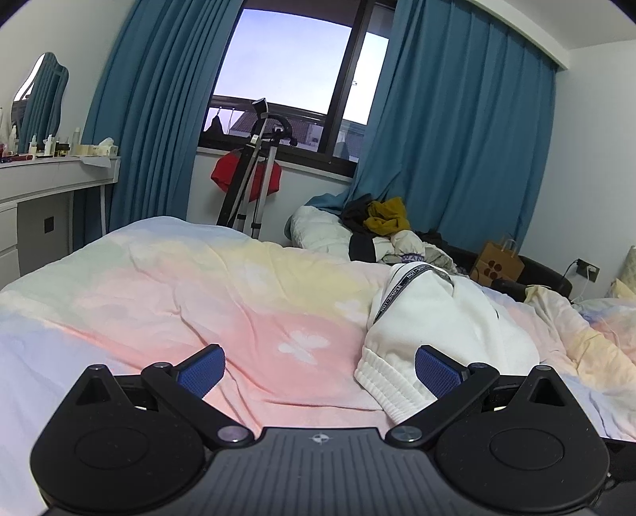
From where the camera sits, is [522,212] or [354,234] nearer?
[354,234]

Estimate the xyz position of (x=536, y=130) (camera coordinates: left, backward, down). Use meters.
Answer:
(-1.664, -1.612, -1.137)

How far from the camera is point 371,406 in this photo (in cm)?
30.2

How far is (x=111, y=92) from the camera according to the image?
129.7 cm

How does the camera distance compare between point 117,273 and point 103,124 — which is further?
point 103,124

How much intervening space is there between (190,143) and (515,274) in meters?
2.20

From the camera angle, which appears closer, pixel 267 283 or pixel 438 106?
pixel 267 283

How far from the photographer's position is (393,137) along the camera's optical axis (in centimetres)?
161.0

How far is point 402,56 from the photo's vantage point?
1.41 meters

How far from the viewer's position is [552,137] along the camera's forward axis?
1.62 metres

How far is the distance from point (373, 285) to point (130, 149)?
178.9 cm

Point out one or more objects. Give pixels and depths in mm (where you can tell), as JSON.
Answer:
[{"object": "white dressing table", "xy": [48, 179]}, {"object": "pastel bedspread", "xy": [199, 294], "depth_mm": 408}, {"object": "paper bag", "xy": [497, 266], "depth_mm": 1687}, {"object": "folded metal stand", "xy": [266, 177], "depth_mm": 1401}, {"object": "white garment", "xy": [437, 314]}]

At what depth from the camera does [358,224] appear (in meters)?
1.46

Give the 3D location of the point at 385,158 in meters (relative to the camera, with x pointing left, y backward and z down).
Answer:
(-0.386, -1.645, -0.716)

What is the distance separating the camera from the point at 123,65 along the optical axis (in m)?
1.24

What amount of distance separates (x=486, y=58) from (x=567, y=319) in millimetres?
1908

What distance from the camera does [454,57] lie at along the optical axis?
1.44 metres

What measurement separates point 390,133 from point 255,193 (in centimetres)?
88.2
